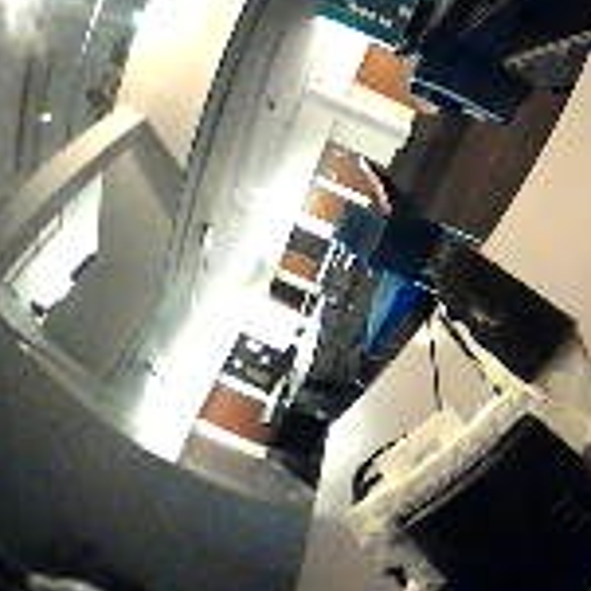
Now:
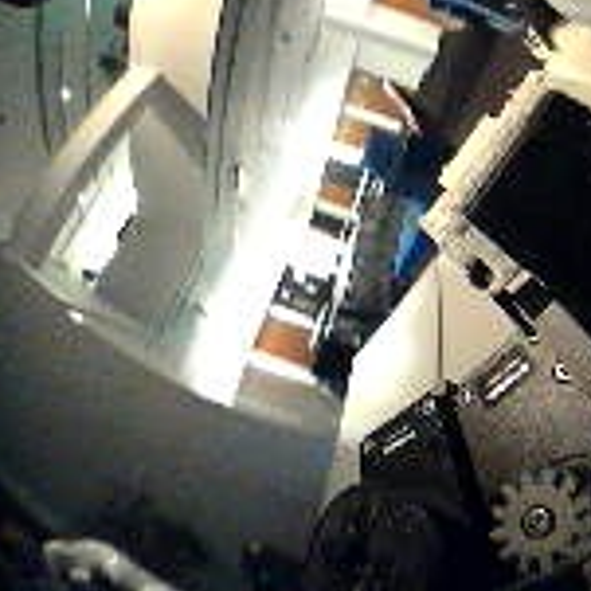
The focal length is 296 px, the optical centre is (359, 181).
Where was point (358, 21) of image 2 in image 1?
[337, 97]
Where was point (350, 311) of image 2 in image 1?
[318, 381]
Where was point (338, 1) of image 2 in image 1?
[322, 77]
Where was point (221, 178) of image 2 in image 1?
[188, 234]
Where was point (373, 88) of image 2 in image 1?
[346, 162]
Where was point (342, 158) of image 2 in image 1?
[308, 228]
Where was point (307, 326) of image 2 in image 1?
[260, 398]
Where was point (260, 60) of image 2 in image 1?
[244, 123]
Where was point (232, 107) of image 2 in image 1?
[211, 165]
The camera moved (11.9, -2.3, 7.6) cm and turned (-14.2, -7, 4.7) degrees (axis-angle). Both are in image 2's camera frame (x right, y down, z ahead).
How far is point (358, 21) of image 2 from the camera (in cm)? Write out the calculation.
Same point in image 1: (337, 97)
Lens distortion: too large to triangulate
Depth ≈ 557.9 cm
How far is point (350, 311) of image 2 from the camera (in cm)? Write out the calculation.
Same point in image 1: (318, 381)
Lens distortion: too large to triangulate
Depth ≈ 249.8 cm
